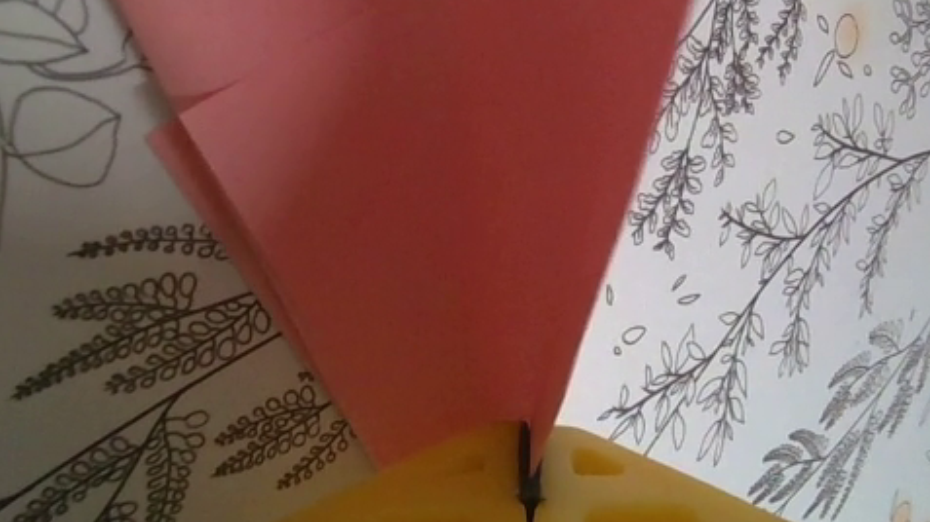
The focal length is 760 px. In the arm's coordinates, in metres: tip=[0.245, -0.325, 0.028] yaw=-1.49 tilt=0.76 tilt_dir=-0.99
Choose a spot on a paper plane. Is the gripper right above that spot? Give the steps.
Paper plane: at (427, 67)
Going straight down, the gripper lands at: (486, 440)
Error right in the image ~ -0.008 m
Error up in the image ~ 0.049 m
Image right, in the arm's axes = (cos(yaw), sin(yaw)) = (cos(-1.49), sin(-1.49)) = (0.081, -0.997)
Image up, in the arm's axes = (-sin(yaw), cos(yaw)) = (0.997, 0.081)
Move = error right * image right + error up * image up = -0.008 * (0.081, -0.997) + 0.049 * (0.997, 0.081) = (0.048, 0.012) m
New position = tip + move = (0.245, -0.325) + (0.048, 0.012) = (0.293, -0.313) m
Length of the move = sqrt(0.048**2 + 0.012**2) = 0.049 m
Lined up (within 0.02 m)? 0.049 >= 0.02, so no
